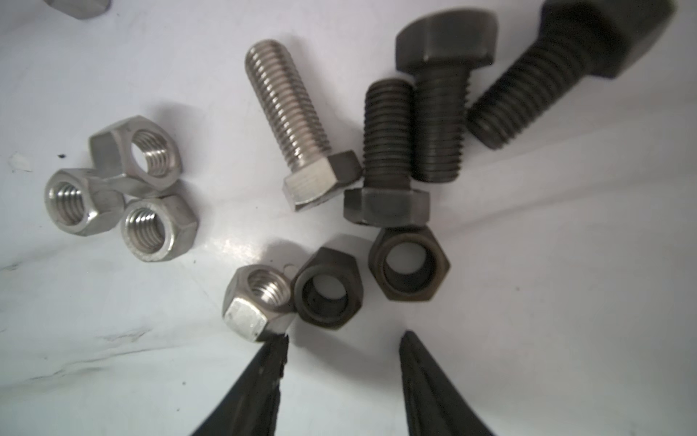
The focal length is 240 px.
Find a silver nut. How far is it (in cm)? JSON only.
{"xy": [83, 205], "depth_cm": 10.0}
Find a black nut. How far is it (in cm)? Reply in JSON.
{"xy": [325, 312], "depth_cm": 8.8}
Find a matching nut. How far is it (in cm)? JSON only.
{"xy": [158, 223], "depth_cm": 9.9}
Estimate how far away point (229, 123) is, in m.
0.09
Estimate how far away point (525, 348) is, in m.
0.09
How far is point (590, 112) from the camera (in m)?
0.07
